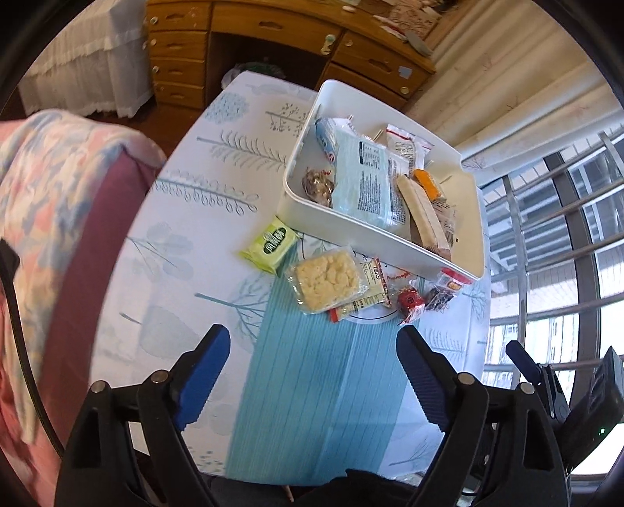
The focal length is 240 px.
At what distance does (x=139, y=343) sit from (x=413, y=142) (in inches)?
19.41

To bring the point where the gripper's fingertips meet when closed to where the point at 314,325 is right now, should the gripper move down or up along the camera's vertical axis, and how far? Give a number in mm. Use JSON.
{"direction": "down", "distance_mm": 39}

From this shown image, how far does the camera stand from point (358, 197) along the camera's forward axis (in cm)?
27.0

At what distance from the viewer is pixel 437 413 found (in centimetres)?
6.4

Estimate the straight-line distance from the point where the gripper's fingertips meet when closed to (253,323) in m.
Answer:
0.154

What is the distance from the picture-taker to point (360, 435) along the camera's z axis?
26.9 cm

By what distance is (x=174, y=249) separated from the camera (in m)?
0.256

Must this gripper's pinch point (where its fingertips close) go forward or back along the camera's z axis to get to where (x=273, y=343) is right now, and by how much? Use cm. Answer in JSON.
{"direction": "forward", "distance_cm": 13.7}

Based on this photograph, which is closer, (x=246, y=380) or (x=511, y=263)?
(x=246, y=380)

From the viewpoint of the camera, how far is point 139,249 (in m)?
0.241

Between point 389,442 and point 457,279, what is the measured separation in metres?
0.267

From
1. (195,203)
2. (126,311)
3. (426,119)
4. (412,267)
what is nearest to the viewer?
(126,311)

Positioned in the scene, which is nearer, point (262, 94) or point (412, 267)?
point (412, 267)

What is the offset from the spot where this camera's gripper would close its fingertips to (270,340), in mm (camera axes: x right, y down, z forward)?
(-46, 54, 137)

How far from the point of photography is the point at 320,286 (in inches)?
10.54

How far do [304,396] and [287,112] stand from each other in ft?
1.434

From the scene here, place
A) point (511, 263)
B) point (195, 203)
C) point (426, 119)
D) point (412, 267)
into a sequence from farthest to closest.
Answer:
point (511, 263) > point (426, 119) > point (412, 267) > point (195, 203)

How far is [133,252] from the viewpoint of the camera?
9.35 inches

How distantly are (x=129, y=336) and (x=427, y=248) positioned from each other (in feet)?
1.231

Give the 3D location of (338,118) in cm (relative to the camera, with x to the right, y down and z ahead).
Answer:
(4.5, -23.3, 33.1)

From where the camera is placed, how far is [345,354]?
0.954 ft

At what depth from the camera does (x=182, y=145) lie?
0.944 feet

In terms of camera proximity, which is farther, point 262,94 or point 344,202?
point 262,94

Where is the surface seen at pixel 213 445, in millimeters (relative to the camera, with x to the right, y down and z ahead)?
(-116, 218, 212)

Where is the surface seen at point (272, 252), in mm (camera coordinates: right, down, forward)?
(-43, -14, 276)

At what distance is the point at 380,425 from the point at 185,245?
360mm

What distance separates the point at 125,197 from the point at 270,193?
0.418 m
